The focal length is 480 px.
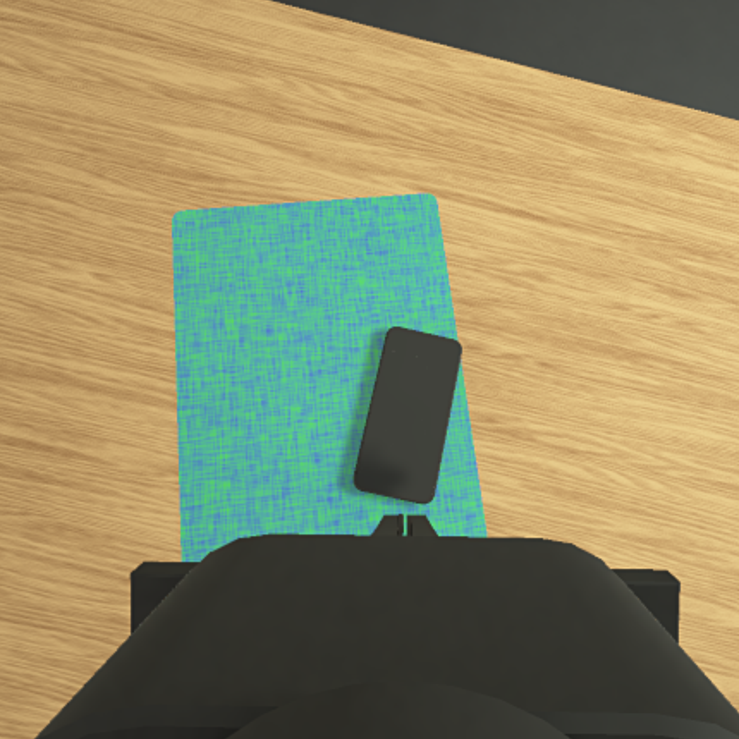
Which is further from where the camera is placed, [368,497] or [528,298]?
[528,298]

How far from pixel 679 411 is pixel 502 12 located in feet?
4.49

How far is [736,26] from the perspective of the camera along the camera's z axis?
130.2 centimetres

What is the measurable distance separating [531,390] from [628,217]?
213 mm

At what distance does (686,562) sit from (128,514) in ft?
1.59

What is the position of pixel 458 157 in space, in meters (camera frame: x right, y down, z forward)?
(0.093, -0.219, 0.478)

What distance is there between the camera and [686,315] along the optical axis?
1.480 feet

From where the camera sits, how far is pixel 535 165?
0.48m

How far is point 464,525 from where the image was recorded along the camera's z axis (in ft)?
1.37

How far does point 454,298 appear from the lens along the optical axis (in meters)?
0.45

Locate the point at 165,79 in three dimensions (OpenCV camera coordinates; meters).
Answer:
(-0.204, -0.294, 0.490)

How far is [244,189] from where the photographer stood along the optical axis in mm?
470

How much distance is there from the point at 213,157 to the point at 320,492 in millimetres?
338

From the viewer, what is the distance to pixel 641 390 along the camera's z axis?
438 millimetres

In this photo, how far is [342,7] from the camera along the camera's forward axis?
1.29m

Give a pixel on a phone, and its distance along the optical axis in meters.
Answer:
[408, 416], 0.424 meters
